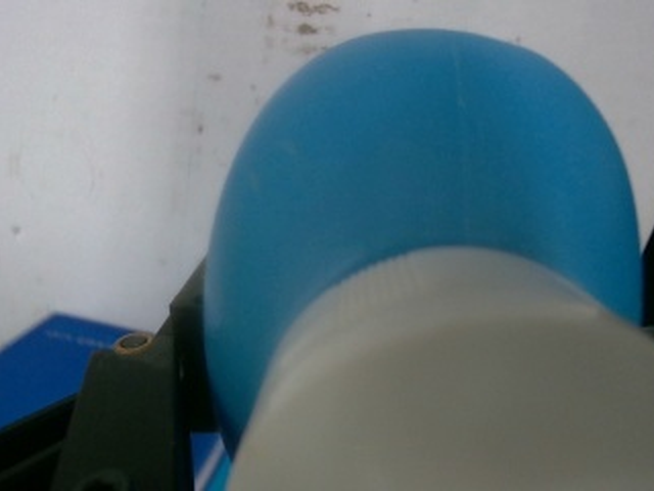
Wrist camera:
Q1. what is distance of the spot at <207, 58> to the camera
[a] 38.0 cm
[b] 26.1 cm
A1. b

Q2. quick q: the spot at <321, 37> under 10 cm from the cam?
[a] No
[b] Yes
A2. a

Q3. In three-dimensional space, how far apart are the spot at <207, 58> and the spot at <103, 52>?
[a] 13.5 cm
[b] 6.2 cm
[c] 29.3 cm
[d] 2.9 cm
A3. b

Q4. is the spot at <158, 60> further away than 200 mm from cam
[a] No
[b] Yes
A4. b

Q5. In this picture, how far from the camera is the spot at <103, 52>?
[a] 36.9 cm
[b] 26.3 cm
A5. b

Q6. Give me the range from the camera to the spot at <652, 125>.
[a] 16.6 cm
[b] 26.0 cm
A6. b

